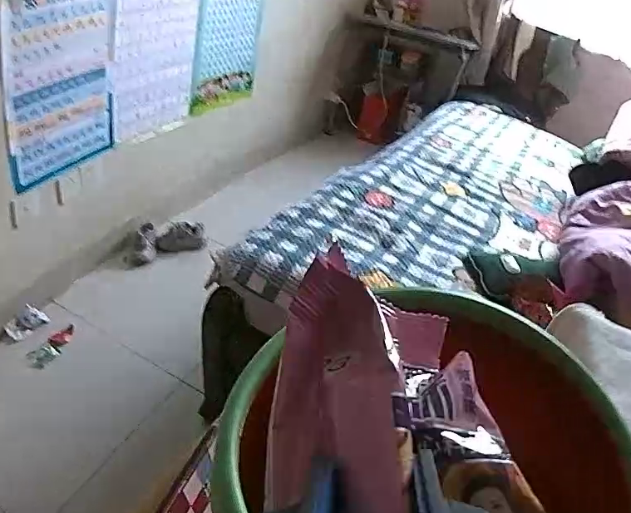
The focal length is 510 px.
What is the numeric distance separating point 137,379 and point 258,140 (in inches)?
53.87

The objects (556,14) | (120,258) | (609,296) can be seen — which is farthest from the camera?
(556,14)

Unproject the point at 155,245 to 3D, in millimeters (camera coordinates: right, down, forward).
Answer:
(-559, -50, 1738)

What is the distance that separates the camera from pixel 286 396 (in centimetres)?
13.5

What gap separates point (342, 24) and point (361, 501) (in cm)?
277.3

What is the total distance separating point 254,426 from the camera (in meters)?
0.24

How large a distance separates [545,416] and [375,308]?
22.1 cm

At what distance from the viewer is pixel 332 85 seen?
274.1 cm

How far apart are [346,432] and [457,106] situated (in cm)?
225.8

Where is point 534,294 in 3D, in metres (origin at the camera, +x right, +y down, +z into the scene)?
(0.426, 0.066, 0.933)

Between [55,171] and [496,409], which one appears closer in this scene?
[496,409]

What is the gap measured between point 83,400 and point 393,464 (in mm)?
1292

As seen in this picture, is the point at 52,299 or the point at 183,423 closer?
the point at 183,423

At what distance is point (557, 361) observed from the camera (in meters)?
0.29

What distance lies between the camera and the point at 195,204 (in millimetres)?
2051

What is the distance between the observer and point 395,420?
11.2cm

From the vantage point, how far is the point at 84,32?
1225 millimetres

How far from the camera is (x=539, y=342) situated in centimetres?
29.7

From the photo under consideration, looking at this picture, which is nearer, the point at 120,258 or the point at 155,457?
the point at 155,457

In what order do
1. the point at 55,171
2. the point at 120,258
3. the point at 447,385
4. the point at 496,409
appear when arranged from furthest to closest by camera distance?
the point at 120,258
the point at 55,171
the point at 496,409
the point at 447,385

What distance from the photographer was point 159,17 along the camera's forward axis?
4.787ft

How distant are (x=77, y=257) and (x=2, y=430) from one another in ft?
2.09

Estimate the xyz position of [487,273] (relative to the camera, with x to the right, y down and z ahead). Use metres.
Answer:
(0.358, 0.031, 1.031)
